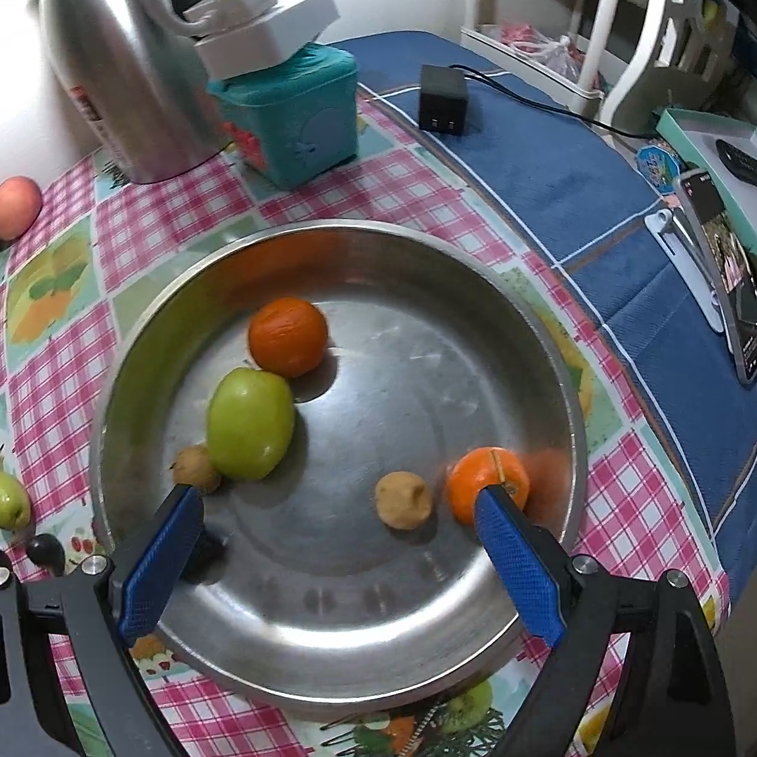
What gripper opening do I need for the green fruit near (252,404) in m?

0.038 metres

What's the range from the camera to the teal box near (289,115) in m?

0.171 metres

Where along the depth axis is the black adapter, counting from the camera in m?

0.207 metres

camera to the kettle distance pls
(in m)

0.214 metres

